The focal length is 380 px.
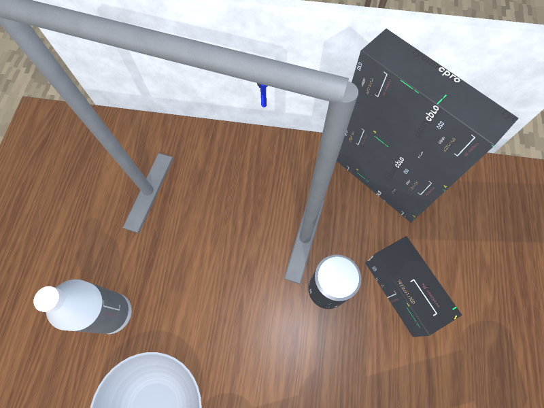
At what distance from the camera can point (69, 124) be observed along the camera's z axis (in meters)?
0.770

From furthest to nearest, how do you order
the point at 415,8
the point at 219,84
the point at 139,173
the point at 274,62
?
the point at 415,8 > the point at 219,84 > the point at 139,173 > the point at 274,62

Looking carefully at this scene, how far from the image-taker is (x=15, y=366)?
60.6 cm

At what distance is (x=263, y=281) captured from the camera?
65.2 centimetres

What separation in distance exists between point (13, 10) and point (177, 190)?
0.426 meters

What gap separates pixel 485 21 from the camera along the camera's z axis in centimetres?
67.2

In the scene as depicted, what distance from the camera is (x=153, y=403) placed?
22.90 inches

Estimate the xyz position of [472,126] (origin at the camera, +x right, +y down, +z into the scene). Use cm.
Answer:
(23.2, -8.9, 43.5)

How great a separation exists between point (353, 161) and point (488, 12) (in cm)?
183.9

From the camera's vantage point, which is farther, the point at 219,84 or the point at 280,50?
the point at 219,84

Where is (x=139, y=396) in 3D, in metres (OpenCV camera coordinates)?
(-0.206, 0.300, 0.585)

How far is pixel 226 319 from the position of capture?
63.0cm

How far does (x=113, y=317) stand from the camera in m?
0.571

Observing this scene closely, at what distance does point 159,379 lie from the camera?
59.3 centimetres

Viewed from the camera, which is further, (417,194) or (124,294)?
(124,294)

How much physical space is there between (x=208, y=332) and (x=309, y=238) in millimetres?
229

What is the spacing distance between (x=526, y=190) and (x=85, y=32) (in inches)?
29.90
